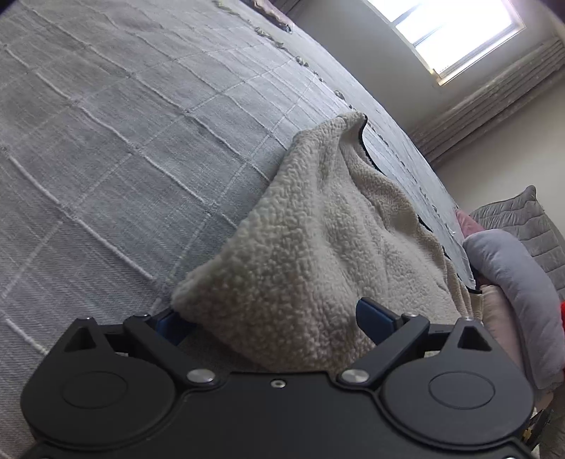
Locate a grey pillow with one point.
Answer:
(511,293)

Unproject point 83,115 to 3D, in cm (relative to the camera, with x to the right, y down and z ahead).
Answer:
(-13.9, -8.9, 13.5)

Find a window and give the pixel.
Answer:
[455, 31]

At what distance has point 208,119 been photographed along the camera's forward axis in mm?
221

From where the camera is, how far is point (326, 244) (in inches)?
6.62

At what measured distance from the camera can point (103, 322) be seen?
103 millimetres

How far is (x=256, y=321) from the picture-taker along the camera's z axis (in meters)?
0.115

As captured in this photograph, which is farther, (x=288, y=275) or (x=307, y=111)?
(x=307, y=111)

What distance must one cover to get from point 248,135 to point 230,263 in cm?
17.8

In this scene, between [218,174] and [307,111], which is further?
[307,111]

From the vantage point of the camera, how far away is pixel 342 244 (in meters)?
0.177

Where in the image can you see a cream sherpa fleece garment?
(311, 240)

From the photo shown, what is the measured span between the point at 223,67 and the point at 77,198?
0.266 metres

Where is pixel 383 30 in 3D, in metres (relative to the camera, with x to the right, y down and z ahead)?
(0.885, -1.735, 1.530)

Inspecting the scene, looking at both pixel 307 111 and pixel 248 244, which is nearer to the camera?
pixel 248 244

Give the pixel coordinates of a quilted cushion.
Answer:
(519, 215)

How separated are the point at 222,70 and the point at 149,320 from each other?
0.312 metres

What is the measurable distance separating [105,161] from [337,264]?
0.165m

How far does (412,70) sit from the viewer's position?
170.5cm

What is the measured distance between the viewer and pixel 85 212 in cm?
11.8

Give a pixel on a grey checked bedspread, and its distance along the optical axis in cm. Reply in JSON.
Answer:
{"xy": [123, 148], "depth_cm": 15.0}

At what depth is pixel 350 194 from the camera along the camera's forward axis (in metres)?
0.228
